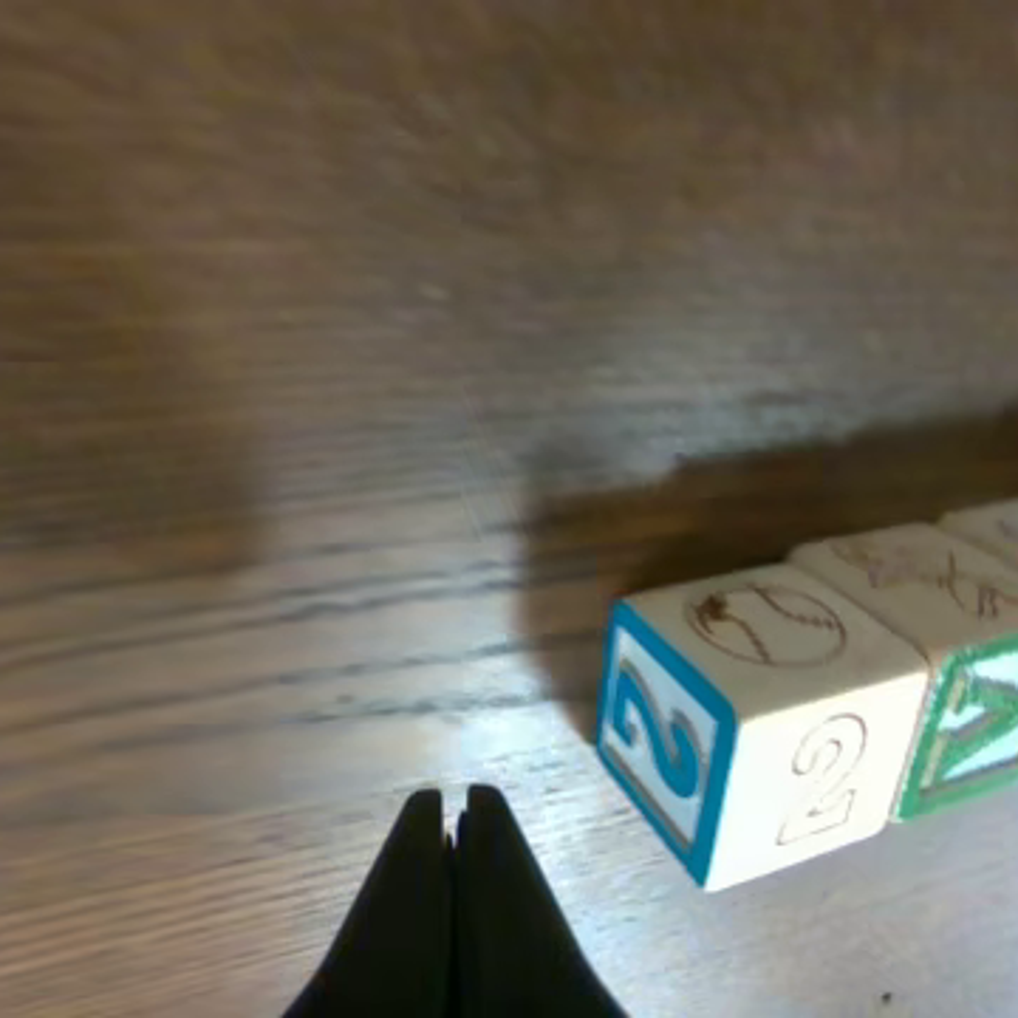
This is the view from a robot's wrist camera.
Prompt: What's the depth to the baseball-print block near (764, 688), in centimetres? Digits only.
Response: 10.8

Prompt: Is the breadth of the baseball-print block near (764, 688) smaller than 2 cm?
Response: no

